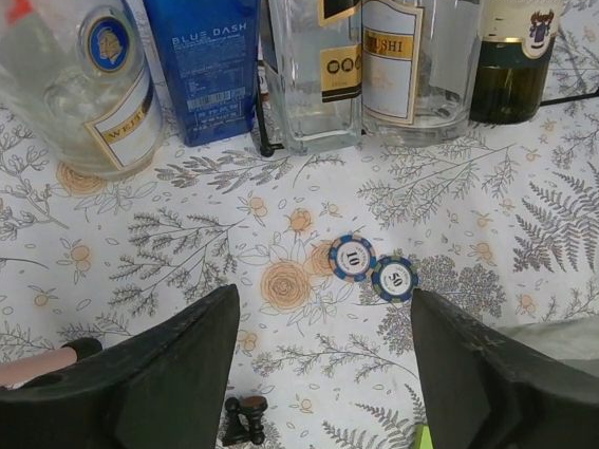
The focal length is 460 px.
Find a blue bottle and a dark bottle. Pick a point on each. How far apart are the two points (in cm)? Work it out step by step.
Blue bottle: at (202, 17), depth ~ 23.5 cm
Dark bottle: at (523, 8), depth ~ 33.0 cm
Gap across the image ~ 21.5 cm
Depth gap = 33.0 - 23.5 = 9.5 cm
Distance = sqrt(gap across the image**2 + depth gap**2) = sqrt(21.5**2 + 9.5**2) = 23.5 cm
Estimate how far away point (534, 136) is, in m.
0.442
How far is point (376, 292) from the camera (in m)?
0.376
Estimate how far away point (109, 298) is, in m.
0.339
